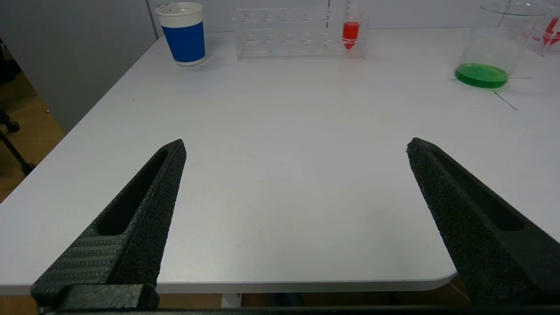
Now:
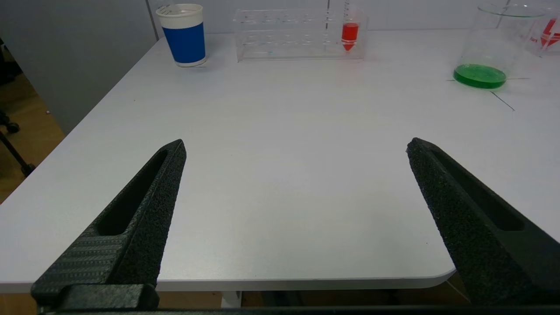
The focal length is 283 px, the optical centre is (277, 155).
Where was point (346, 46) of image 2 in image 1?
[347, 45]
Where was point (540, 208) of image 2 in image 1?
[543, 210]
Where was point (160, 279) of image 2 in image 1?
[160, 280]
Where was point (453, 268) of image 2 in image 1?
[454, 270]
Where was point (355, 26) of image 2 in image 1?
[356, 25]
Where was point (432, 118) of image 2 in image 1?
[434, 118]
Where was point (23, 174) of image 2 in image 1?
[23, 173]
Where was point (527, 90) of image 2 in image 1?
[529, 90]
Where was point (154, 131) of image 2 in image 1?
[154, 131]
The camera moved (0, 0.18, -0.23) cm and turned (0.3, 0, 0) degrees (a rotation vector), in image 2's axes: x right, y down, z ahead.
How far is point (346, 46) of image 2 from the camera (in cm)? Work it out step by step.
In image 1: (347, 45)
Lens distortion: small
Corrected for the turn = (347, 45) rotated by (-0.3, 0, 0) degrees = (347, 47)
Parallax in x = 347 − 346 = 1 px, too small to triangulate
Estimated depth ≈ 52.4 cm
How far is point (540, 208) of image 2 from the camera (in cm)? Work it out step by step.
In image 1: (543, 210)
Lens distortion: small
Corrected for the turn = (543, 210) rotated by (-0.3, 0, 0) degrees = (543, 212)
Parallax in y = 212 − 208 = 4 px, too small to triangulate
Estimated depth ≈ 25.8 cm
